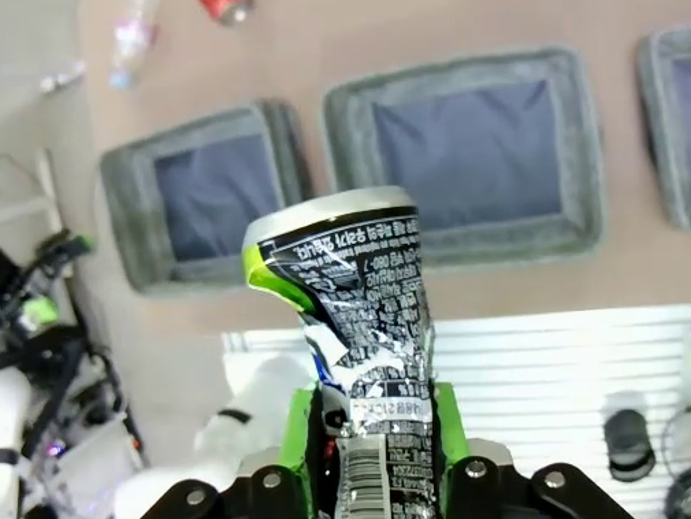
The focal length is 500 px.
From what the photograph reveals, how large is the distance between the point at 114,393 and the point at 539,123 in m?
2.358

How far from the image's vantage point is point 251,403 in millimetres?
774

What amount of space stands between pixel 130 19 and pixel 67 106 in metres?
1.554

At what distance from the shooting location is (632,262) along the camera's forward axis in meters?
0.531

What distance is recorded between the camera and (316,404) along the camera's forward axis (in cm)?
13.2

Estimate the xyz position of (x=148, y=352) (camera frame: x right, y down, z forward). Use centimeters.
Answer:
(-87.7, 40.3, 208.4)

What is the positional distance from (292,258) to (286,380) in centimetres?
77.6

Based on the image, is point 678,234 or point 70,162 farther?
point 70,162

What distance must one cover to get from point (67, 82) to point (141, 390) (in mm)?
1440

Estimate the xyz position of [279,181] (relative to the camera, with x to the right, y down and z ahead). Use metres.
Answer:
(-0.076, -0.090, 0.571)

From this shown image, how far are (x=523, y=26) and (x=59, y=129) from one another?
2.043m

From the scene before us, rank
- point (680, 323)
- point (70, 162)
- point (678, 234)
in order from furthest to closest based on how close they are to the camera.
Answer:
1. point (70, 162)
2. point (680, 323)
3. point (678, 234)

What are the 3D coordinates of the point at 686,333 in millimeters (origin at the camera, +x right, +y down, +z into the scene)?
(531, 108, 648)

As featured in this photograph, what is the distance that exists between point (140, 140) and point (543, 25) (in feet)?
1.784

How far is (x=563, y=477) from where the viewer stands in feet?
0.311

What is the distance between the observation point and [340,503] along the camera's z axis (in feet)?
0.379

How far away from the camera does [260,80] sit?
63.2 centimetres

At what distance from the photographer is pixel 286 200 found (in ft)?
1.894

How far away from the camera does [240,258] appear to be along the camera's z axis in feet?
2.312

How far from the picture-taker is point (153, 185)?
2.370 feet

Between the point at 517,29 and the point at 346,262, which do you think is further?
the point at 517,29

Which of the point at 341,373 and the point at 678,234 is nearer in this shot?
the point at 341,373

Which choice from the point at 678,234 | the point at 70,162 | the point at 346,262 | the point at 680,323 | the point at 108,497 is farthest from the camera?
the point at 108,497
